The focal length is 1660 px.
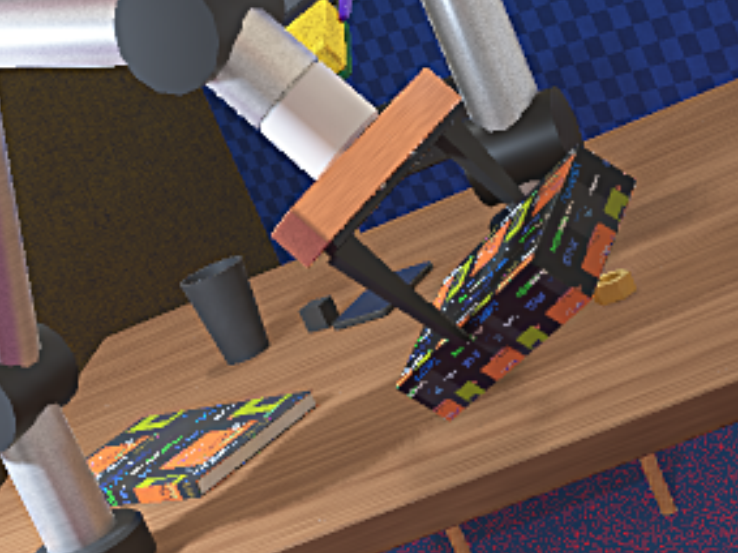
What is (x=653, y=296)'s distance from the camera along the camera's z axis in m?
1.355

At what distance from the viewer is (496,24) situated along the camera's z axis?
161.8 centimetres

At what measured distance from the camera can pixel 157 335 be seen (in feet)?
6.684

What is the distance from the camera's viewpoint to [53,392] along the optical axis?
3.958 ft

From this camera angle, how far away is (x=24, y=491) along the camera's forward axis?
3.975 feet

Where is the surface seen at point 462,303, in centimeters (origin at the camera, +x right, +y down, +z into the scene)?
(5.5, 1.6, 98.9)

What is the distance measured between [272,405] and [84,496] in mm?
274

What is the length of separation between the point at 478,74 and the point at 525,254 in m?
0.737

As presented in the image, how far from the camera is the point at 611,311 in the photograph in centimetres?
136.1

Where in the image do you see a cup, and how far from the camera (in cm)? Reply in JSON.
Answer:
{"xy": [228, 309], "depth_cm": 170.0}

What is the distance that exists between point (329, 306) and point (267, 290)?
1.031 ft

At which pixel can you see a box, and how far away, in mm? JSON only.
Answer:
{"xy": [520, 283], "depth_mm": 910}

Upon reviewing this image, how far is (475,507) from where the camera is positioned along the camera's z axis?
1.138 meters

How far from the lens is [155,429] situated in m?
1.546

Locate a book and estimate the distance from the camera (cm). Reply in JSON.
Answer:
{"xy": [191, 449], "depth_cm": 142.7}

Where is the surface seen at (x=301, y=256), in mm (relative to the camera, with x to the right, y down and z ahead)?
(-39, -11, 956)

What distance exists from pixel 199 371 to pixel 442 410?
2.503ft
